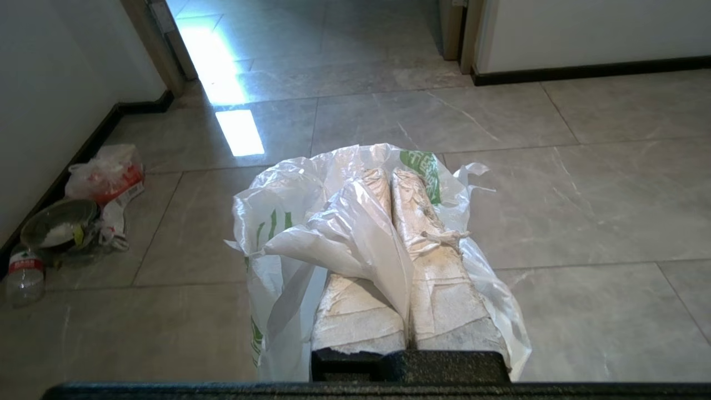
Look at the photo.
Q1. what's the real distance pixel <235, 68> to pixel <99, 272>
(in mm) Format: JSON
A1. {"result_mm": 1049}

Q2. Answer this for the image: pixel <225, 268> closer to the camera than pixel <235, 68>? Format: JSON
A2. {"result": true}

Q3. Compared with pixel <220, 90>, is pixel <298, 198> closer to the camera? Format: JSON
A3. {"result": true}

